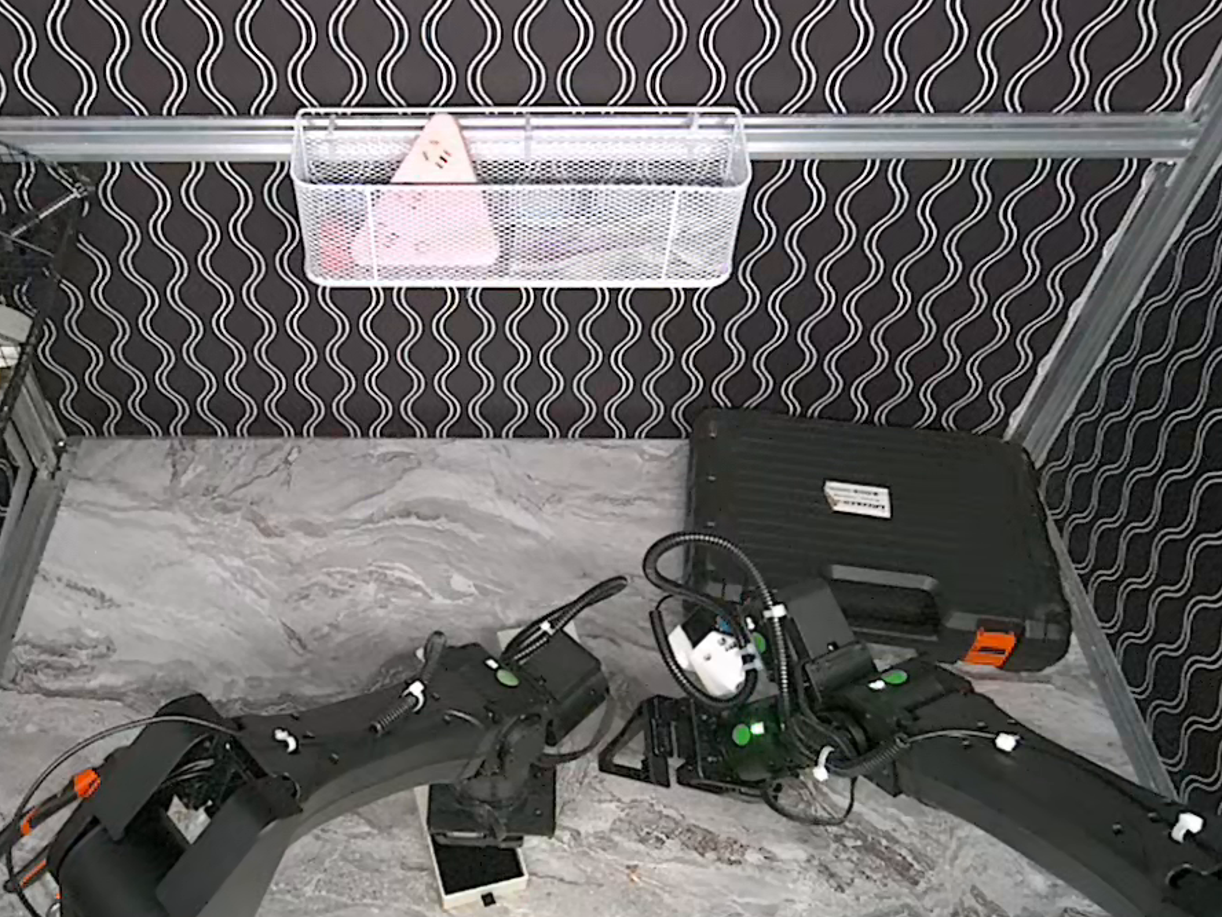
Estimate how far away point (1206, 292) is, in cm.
96.1
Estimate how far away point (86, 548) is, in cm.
114.3
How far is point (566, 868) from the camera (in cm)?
90.8
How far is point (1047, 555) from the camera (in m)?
1.039
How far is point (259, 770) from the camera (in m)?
0.510
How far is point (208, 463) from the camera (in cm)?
121.5
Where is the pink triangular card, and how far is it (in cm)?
(434, 212), 87.9 cm
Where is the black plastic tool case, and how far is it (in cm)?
(955, 540), 105.1 cm
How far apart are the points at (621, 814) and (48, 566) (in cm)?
67.2
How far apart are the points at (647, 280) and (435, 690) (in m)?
0.482
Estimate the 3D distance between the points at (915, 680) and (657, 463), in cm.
60.7
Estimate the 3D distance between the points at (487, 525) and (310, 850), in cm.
41.7
